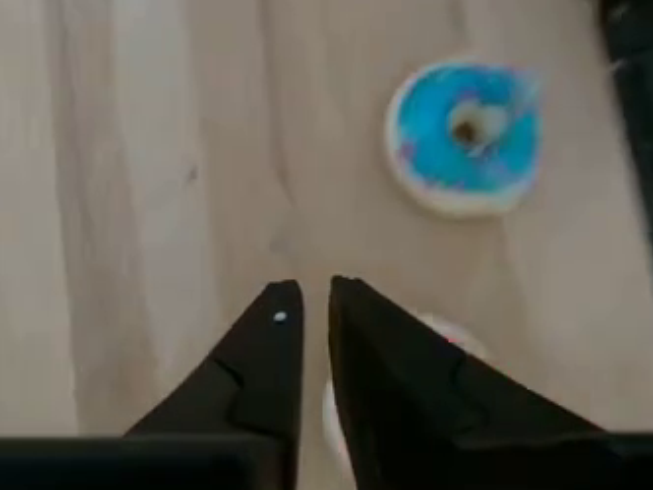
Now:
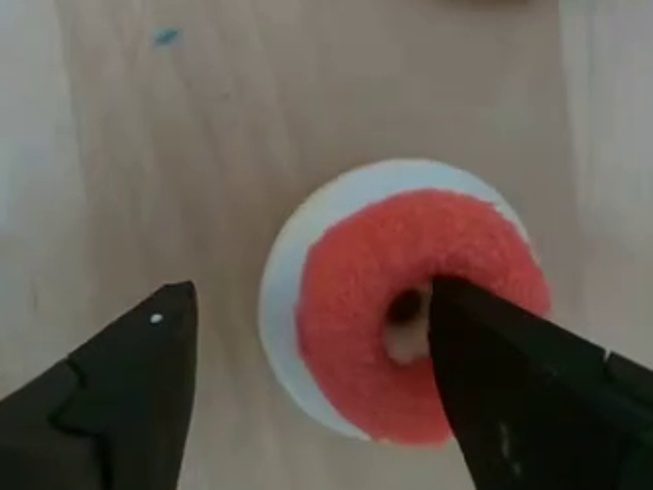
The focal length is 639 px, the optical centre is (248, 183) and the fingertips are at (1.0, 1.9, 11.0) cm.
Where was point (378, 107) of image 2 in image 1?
[400, 284]
